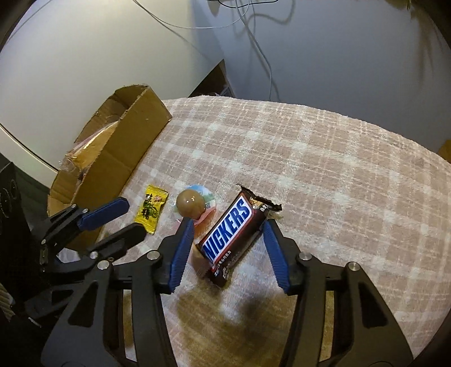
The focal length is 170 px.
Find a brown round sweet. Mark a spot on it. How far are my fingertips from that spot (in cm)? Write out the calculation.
Where the fingertips would meet: at (228, 226), depth ≈ 12.9 cm
Brown round sweet: at (190, 203), depth ≈ 14.3 cm
Forward = object depth - fingertip depth = 14.3 - 12.9 = 1.4 cm
Right of the fingertips ≈ -3.2 cm
Down from the fingertips ≈ -1.6 cm
Straight-line distance = √(forward² + right² + down²) = √(1.4² + (-3.2)² + (-1.6)²) = 3.8 cm
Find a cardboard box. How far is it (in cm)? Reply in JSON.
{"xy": [140, 111], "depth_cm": 18.8}
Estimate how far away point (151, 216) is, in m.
0.163
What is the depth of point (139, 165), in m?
0.216
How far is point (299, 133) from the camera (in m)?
0.152
